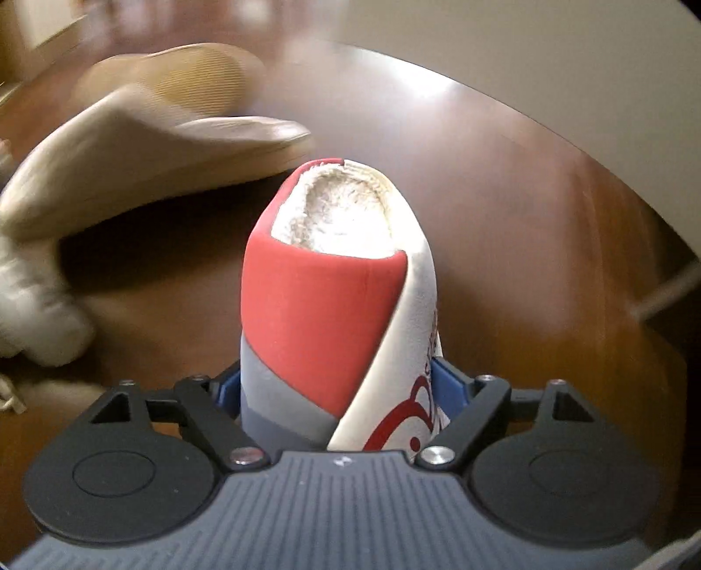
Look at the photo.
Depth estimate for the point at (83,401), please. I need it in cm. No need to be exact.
about 16 cm

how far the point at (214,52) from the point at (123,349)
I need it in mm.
about 287 mm

